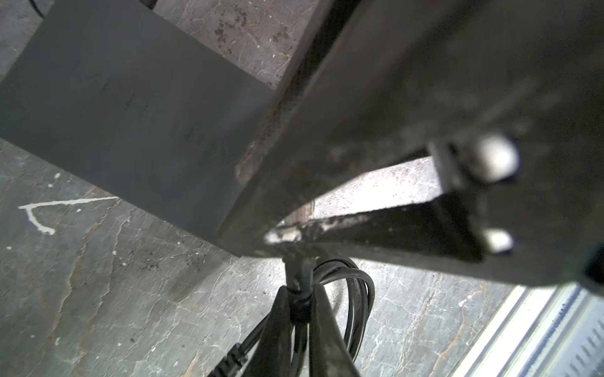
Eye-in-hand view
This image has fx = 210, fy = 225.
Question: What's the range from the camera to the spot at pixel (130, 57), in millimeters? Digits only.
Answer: 127

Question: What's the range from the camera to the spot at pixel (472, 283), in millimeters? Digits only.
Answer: 200

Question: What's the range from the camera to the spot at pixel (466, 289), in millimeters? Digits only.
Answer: 198

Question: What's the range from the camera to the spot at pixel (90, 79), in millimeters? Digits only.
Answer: 123

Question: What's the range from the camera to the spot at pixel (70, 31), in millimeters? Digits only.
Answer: 122

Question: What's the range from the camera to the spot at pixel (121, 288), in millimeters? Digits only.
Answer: 148

